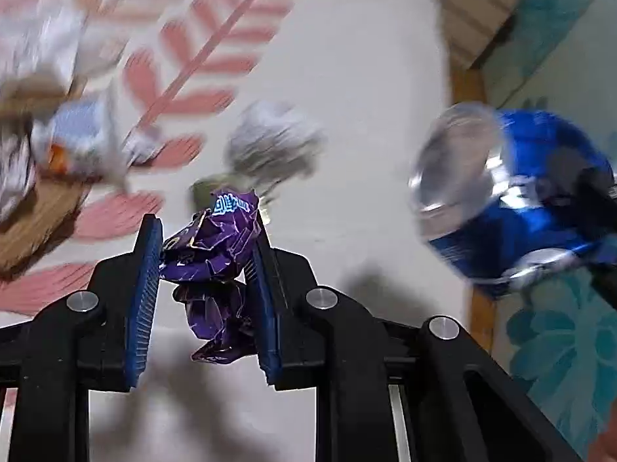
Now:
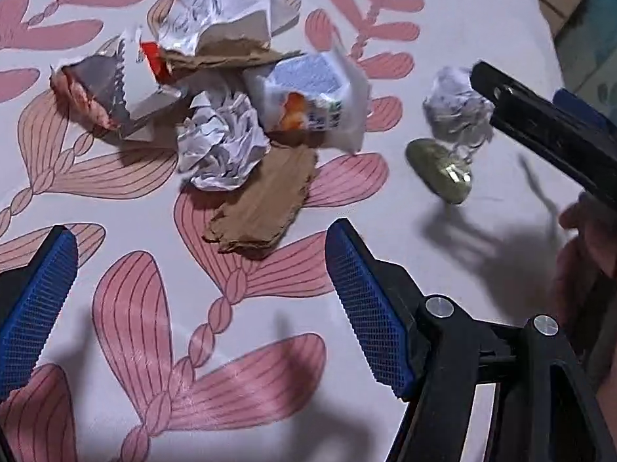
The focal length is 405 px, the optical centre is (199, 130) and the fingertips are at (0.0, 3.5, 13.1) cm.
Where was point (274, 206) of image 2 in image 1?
[26, 239]
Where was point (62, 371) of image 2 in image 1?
out of view
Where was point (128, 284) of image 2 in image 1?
out of view
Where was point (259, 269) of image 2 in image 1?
[5, 288]
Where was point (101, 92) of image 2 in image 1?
out of view
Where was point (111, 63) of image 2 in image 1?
out of view
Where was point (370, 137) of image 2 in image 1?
[153, 175]
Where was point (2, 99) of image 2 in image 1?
out of view
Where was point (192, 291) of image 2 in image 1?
out of view
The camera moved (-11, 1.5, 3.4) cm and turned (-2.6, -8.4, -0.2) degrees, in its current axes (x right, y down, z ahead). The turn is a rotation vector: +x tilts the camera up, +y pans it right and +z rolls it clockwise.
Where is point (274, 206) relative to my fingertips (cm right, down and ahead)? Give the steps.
Match in image 1: (26, 239)
Lens distortion: too large to triangulate
Depth by eye ≈ 20.6 cm
Right of the camera ≈ 3.9 cm
Down from the camera ≈ 4.0 cm
From the fingertips = (right, down, depth) - fingertips = (3.9, 4.0, 20.6) - (0.0, 3.5, 13.1) = (3.9, 0.5, 7.5) cm
Between the fingers? no
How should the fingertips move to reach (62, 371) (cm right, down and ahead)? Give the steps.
Match in image 1: out of view, so can't triangulate
Depth by eye ≈ 13.9 cm
Right of the camera ≈ -5.7 cm
Down from the camera ≈ 10.0 cm
From the fingertips = (right, down, depth) - fingertips = (-5.7, 10.0, 13.9) - (0.0, 3.5, 13.1) = (-5.7, 6.5, 0.8) cm
Between the fingers? no
